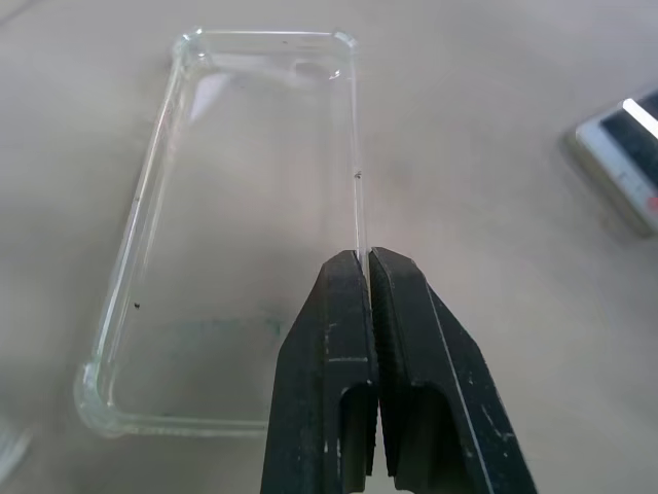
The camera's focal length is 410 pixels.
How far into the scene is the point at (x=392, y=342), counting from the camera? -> I'd say 6.5 centimetres.
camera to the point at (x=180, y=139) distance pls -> The depth is 13.9 centimetres.
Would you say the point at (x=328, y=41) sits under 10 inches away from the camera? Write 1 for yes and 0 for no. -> 1
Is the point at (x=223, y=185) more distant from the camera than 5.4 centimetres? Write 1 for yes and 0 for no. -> 1
